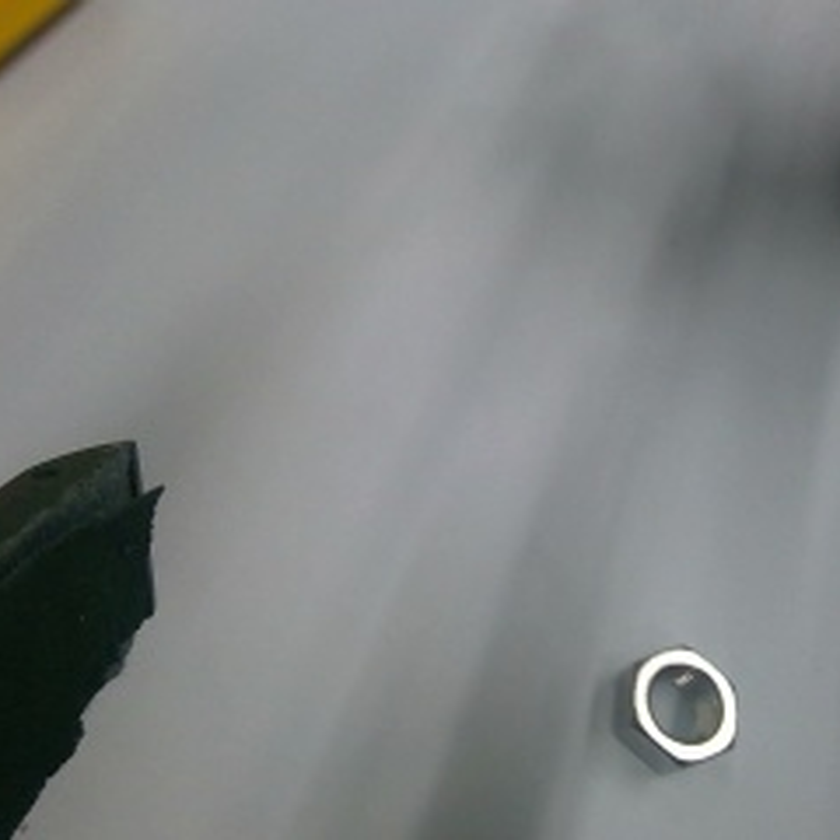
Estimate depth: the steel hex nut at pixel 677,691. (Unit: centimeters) 15.5
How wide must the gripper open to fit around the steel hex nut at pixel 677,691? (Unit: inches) 0.9
